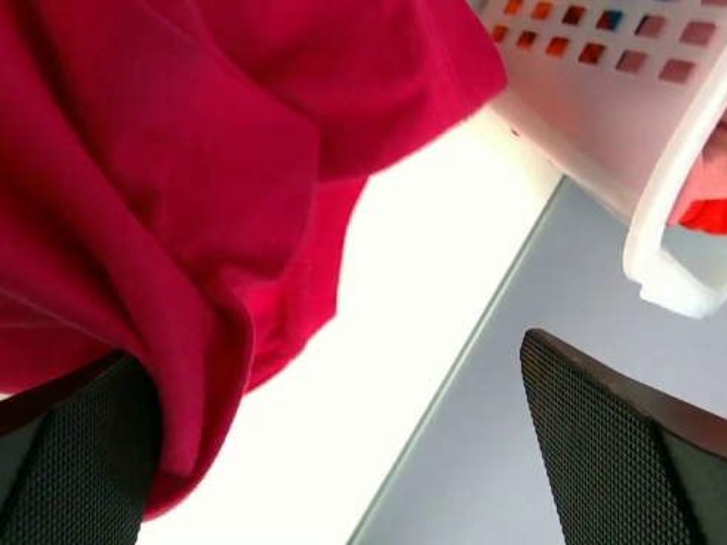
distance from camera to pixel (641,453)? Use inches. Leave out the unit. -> 3.4
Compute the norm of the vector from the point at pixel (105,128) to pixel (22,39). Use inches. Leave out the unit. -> 0.9
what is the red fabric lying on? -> the red fabric is lying on a white surface.
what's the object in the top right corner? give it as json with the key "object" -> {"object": "white plastic basket"}
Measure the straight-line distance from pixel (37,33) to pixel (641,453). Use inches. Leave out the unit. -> 5.4
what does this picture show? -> a gripper's two dark textured fingers near a crumpled red cloth on a white surface, with part of a white plastic basket in the top right.
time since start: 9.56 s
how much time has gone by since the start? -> 9.56 s have gone by since the start.
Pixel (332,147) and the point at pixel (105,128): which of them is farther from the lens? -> pixel (332,147)
